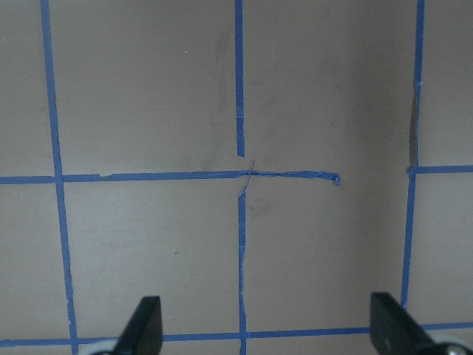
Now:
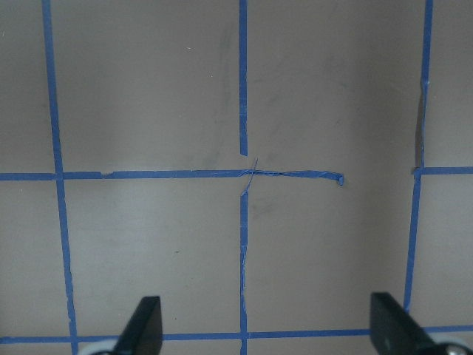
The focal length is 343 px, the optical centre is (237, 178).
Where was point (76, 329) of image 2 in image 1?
[76, 331]
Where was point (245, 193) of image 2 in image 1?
[243, 194]
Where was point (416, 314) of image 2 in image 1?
[414, 311]
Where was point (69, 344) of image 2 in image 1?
[69, 346]
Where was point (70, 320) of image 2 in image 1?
[70, 322]
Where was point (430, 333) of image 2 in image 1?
[429, 331]
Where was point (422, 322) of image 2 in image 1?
[420, 320]
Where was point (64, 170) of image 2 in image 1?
[64, 173]
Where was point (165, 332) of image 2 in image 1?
[165, 333]
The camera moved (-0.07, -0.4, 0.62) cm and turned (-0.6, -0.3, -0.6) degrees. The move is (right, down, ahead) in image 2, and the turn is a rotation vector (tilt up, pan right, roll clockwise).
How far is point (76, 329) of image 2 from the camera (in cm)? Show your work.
In image 1: (76, 331)
Lens distortion: small
With the camera's turn undone = (76, 331) rotated by (0.6, 0.3, 0.6) degrees = (77, 325)
Parallax in y = 325 - 329 = -4 px, too small to triangulate
Estimated depth: about 48.7 cm
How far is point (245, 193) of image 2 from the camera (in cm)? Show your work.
In image 1: (243, 194)
Lens distortion: small
With the camera's turn undone = (243, 194) rotated by (0.6, 0.3, 0.6) degrees = (245, 190)
Parallax in y = 190 - 193 = -3 px, too small to triangulate
Estimated depth: about 46.2 cm
